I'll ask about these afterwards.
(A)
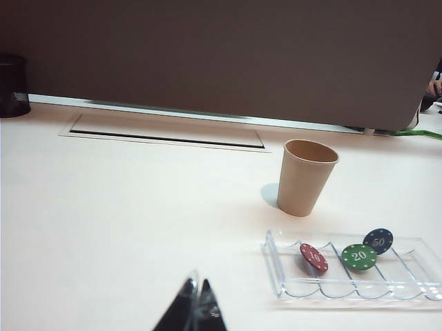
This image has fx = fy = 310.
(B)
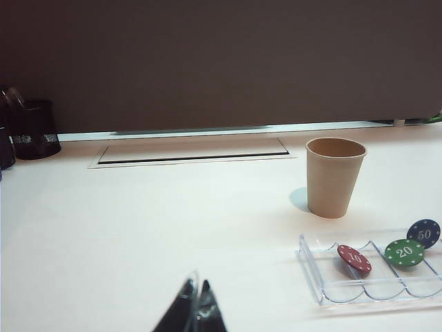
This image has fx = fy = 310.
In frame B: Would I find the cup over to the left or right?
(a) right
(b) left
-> a
